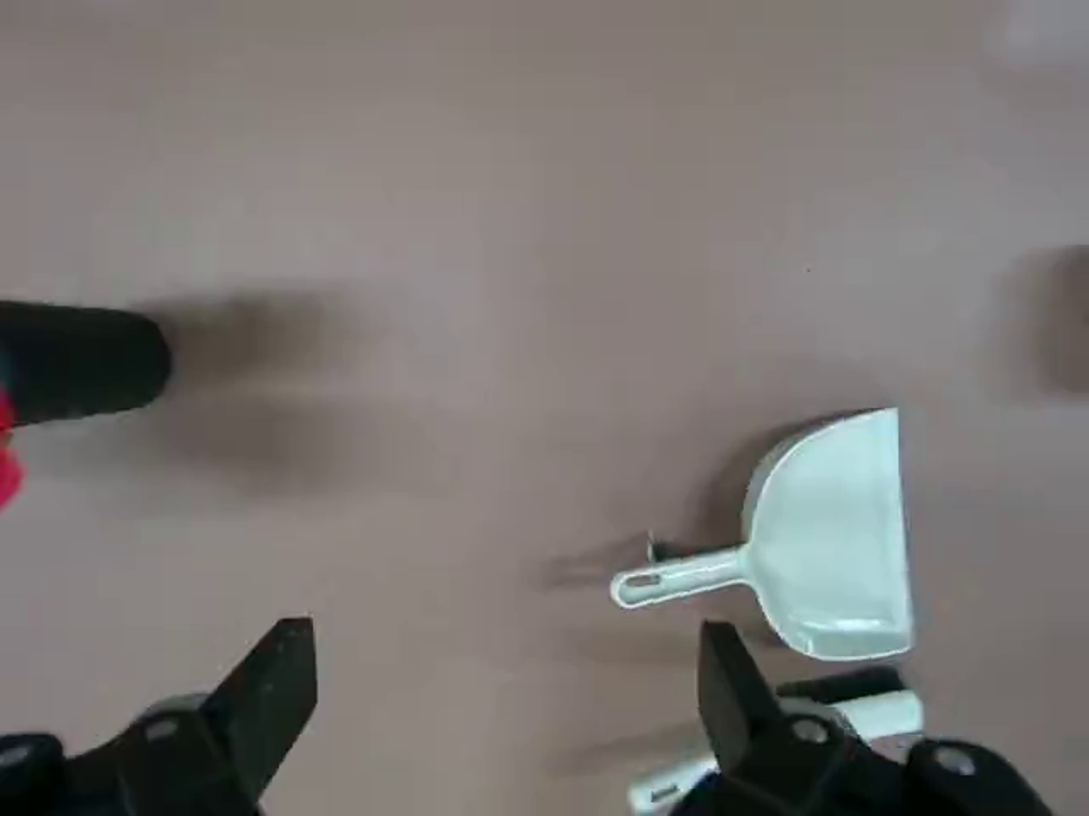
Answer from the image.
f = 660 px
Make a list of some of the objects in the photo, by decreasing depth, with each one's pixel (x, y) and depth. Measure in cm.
- white dustpan: [822, 553]; 63.2 cm
- black cylindrical object: [57, 361]; 46.5 cm

